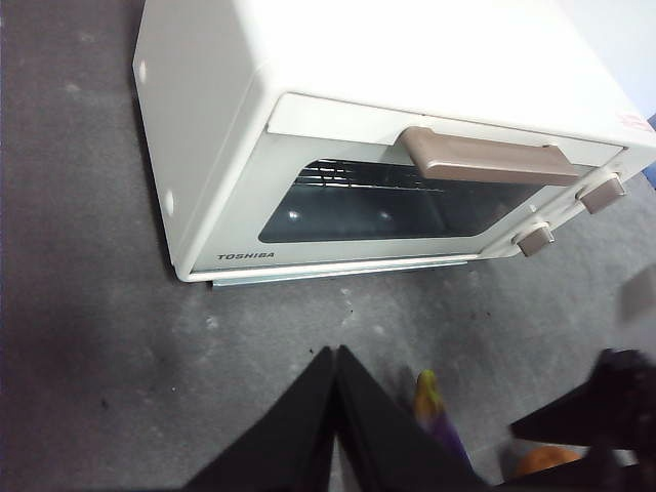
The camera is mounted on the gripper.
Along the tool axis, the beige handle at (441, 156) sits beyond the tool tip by 0.129 m.
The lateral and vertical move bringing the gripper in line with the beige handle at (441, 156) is 0.052 m right and 0.032 m up.
